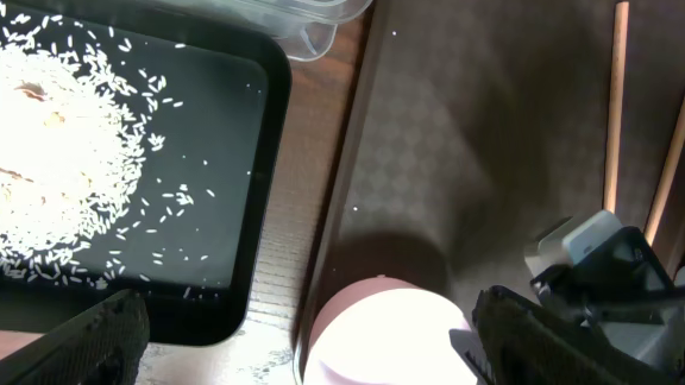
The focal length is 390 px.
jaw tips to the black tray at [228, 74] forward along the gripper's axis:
0.180 m
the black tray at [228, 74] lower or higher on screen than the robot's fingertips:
higher
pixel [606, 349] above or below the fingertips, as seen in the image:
below
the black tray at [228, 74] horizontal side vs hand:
left
